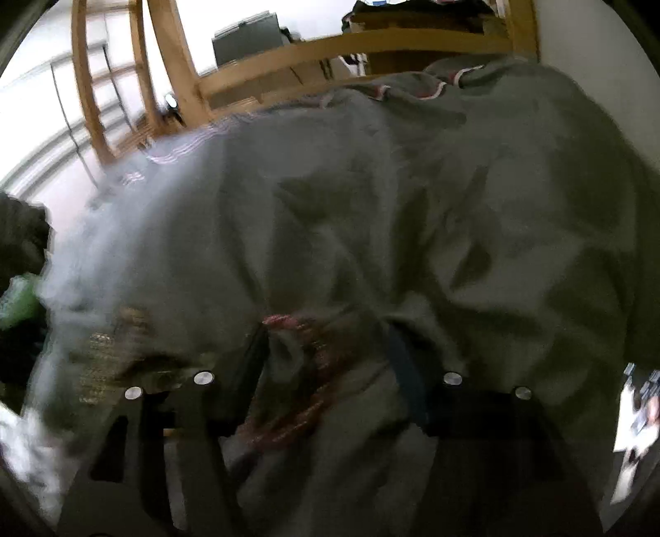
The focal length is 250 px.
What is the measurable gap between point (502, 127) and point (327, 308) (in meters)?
0.221

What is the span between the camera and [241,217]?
19.4cm

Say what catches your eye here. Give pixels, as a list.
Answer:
- limp red bead bracelet (303,372)

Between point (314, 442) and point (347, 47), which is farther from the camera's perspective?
point (347, 47)

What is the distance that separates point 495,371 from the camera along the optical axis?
0.082 metres

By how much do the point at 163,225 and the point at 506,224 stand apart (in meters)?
0.304

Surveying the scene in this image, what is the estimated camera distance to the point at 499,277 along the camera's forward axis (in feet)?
0.337

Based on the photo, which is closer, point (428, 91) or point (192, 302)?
point (192, 302)

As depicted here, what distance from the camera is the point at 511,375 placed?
0.076 metres

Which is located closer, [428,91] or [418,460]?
[418,460]

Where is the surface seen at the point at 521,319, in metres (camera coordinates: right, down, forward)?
(0.079, 0.021, 0.082)

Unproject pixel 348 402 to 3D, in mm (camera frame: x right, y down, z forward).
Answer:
(8, 58, 98)

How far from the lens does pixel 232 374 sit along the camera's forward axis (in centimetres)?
7.8

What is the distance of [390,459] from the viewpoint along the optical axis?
0.075 metres

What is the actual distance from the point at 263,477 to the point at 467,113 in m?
0.371

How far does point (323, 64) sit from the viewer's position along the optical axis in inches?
51.00

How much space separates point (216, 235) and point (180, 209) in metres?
0.099

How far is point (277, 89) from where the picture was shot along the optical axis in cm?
157.7
